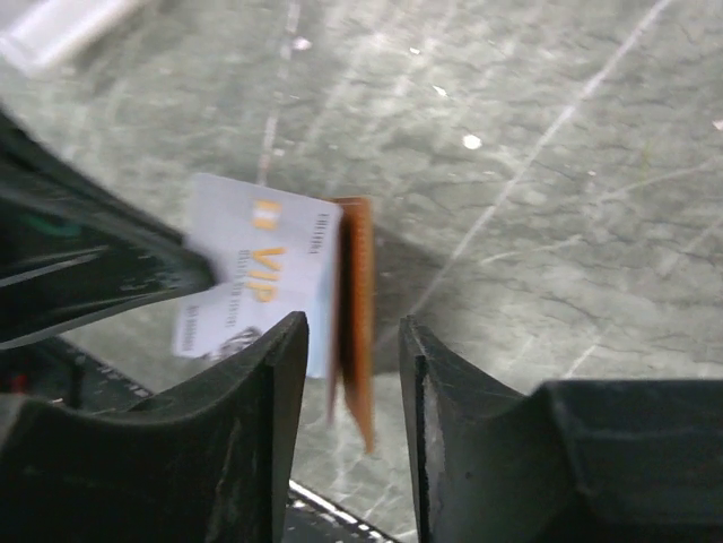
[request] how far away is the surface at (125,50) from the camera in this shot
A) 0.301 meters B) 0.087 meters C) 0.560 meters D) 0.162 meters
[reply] A) 0.301 meters
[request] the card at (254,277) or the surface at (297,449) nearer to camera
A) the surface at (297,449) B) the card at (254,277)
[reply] B) the card at (254,277)
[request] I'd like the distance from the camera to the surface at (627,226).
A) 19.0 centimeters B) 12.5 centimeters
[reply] A) 19.0 centimeters
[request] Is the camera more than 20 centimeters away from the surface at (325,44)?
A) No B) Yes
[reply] B) Yes
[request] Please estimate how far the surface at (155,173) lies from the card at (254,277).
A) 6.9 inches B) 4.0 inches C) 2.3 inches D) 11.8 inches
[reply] A) 6.9 inches
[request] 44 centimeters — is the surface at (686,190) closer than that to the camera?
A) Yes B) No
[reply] A) Yes
